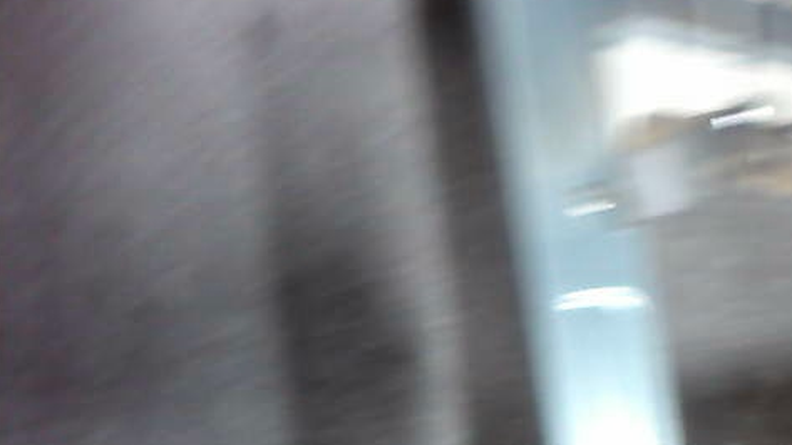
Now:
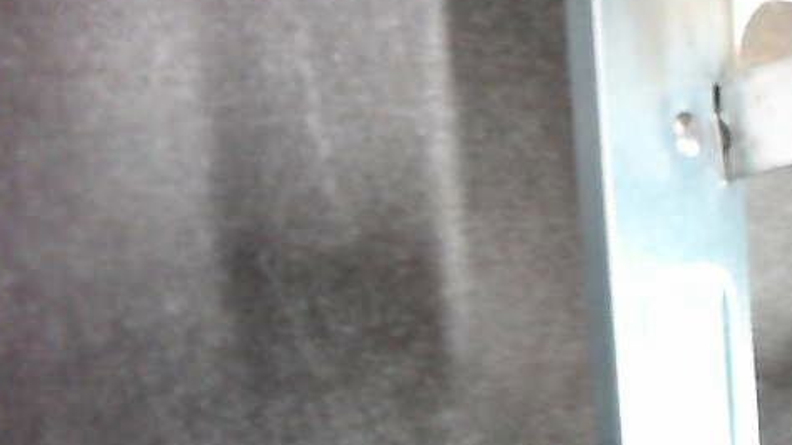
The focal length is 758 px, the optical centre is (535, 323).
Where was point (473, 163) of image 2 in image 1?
[453, 227]
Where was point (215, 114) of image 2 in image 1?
[265, 194]
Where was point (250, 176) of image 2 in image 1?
[289, 236]
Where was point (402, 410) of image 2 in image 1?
[401, 412]
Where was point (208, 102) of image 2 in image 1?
[261, 186]
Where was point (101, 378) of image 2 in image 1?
[183, 376]
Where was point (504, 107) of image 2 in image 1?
[477, 187]
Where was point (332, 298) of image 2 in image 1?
[347, 324]
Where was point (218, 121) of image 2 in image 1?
[267, 199]
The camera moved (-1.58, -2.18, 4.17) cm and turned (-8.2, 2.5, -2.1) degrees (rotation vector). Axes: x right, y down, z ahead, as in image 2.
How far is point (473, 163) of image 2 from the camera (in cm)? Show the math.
In image 1: (453, 227)
Lens distortion: small
Without the rotation = (453, 227) rotated by (8.2, -2.5, 2.1) degrees = (422, 109)
Disparity in y = 109 - 163 = -54 px
Pixels from centre = 109 - 323 = -214 px
Depth = (focal length * move down - pixels from centre * move ahead) / disparity = (758 * (-2.18) - (-214) * 4.17) / (-54) = (-1652.44 - (-892.38)) / (-54) = -760.06 / (-54) = 14.1 cm
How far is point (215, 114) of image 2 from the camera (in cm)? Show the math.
In image 1: (265, 194)
Lens distortion: small
Without the rotation = (265, 194) rotated by (8.2, -2.5, 2.1) degrees = (223, 64)
Disparity in y = 64 - 114 = -50 px
Pixels from centre = 64 - 323 = -259 px
Depth = (focal length * move down - pixels from centre * move ahead) / disparity = (758 * (-2.18) - (-259) * 4.17) / (-50) = (-1652.44 - (-1080.03)) / (-50) = -572.41 / (-50) = 11.4 cm
